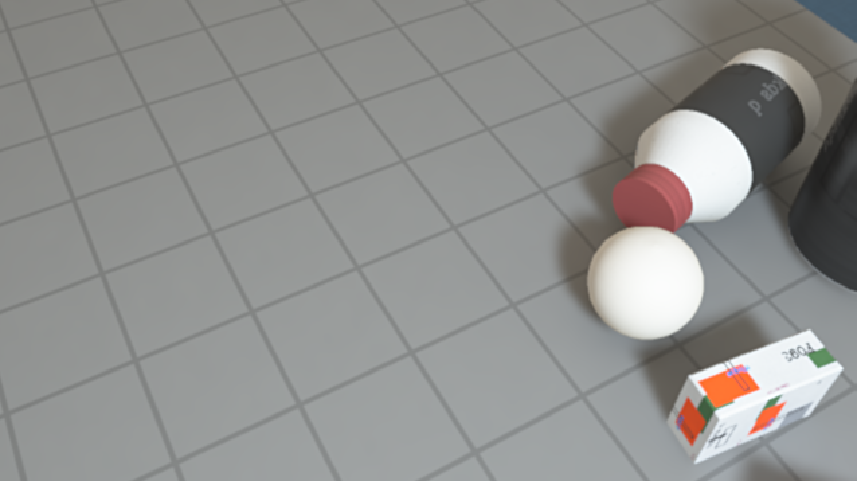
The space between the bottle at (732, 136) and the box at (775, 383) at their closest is 6.1 cm.
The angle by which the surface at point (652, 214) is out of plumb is 0°.
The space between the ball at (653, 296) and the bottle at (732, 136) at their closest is 0.7 cm.
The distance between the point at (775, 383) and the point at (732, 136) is 10.7 cm.
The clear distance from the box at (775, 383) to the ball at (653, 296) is 2.4 cm.
